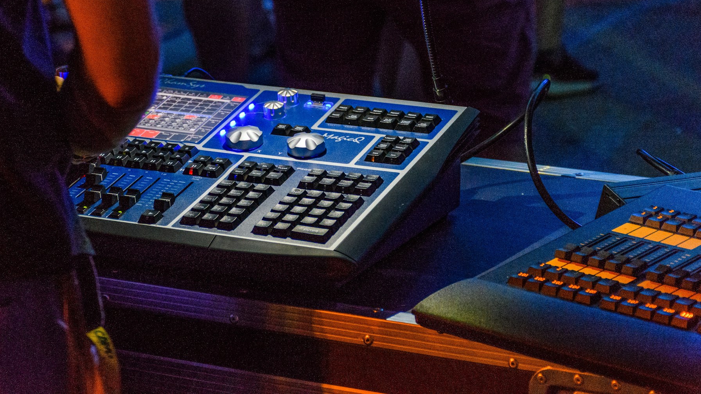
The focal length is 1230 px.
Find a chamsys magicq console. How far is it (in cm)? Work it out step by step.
Pixel: (273, 179)
Endpoints: (72, 197), (457, 166)
Size in the image = √((457 − 72)² + (197 − 166)²) = 386 px
True size ≈ 45.3 cm
Distance = focal length × true size ÷ size in the image = 1230 × 45.3 ÷ 386 = 144.3 cm
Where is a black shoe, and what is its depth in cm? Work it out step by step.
Pixel: (565, 74)
Endpoints: (535, 61), (597, 87)
Size in the image = √((597 − 535)² + (87 − 61)²) = 67 px
True size ≈ 20.4 cm
Distance = focal length × true size ÷ size in the image = 1230 × 20.4 ÷ 67 = 374.5 cm
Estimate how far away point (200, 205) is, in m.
1.394
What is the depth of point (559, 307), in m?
1.212
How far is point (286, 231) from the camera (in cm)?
134.0
